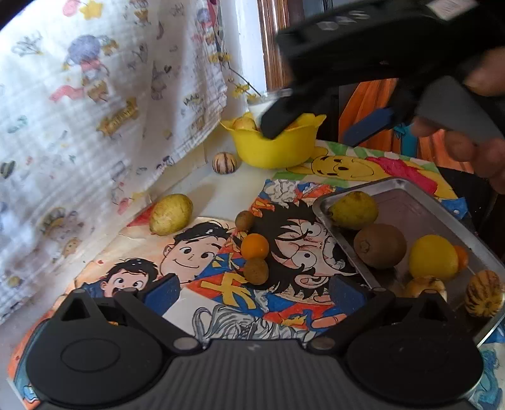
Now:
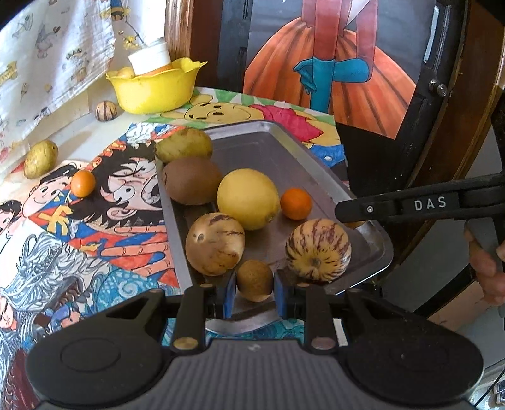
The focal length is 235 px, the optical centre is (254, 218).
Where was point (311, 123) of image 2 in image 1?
[422, 173]
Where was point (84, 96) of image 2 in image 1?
[201, 146]
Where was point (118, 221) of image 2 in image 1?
[314, 290]
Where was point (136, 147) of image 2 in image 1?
[286, 206]
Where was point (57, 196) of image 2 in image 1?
[214, 260]
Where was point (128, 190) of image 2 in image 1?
[307, 255]
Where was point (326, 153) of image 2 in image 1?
[453, 207]
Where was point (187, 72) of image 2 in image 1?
[315, 128]
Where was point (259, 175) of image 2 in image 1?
[444, 240]
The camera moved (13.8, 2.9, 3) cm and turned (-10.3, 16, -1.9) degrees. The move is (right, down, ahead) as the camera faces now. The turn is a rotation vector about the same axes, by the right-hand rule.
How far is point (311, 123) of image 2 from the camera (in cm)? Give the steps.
In image 1: (422, 173)
Lens distortion: too large to triangulate
Depth: about 46.0 cm
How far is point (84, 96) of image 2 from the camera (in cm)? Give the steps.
In image 1: (201, 146)
Lens distortion: too large to triangulate
Depth: about 34.5 cm
